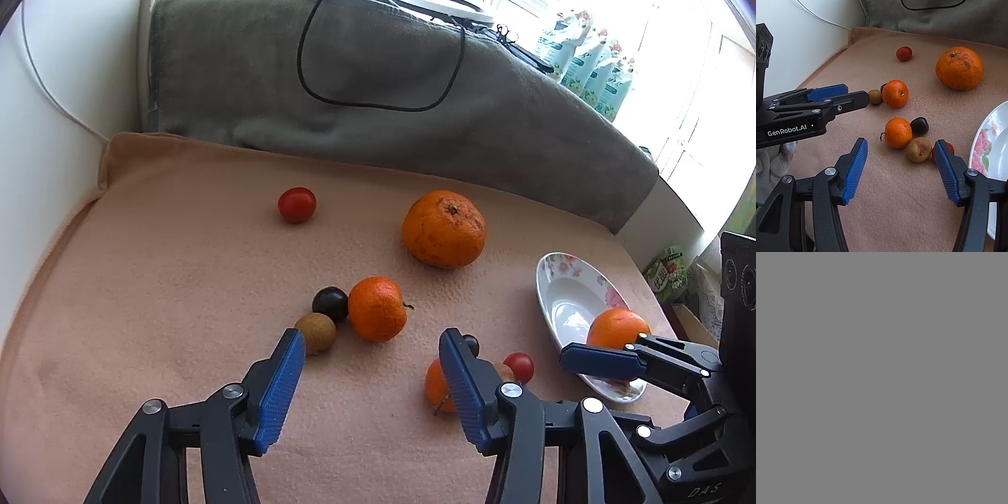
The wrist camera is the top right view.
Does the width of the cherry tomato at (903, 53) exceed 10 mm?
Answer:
Yes.
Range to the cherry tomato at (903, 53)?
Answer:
~30.0 cm.
